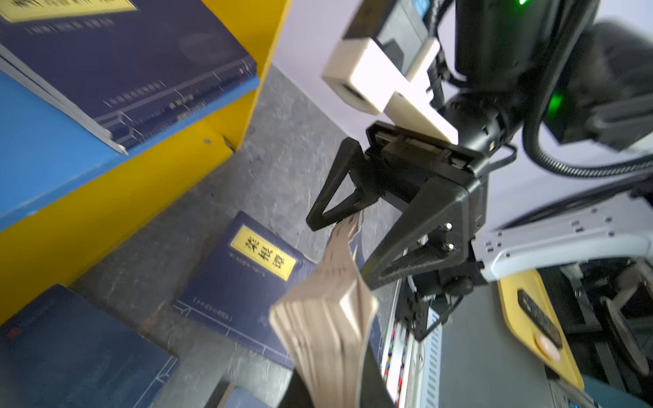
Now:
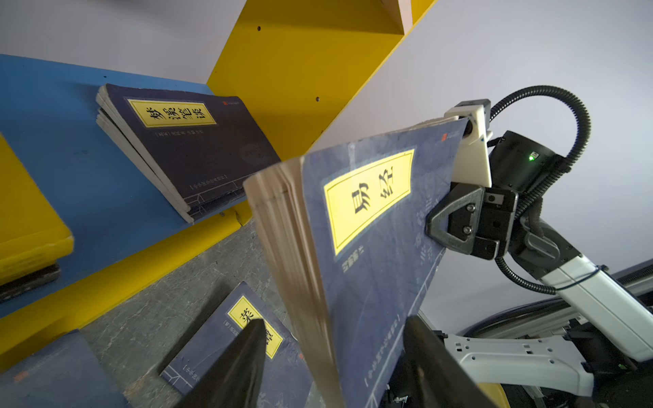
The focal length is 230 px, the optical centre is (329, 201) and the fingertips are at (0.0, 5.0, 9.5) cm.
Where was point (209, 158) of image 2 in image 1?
[131, 61]
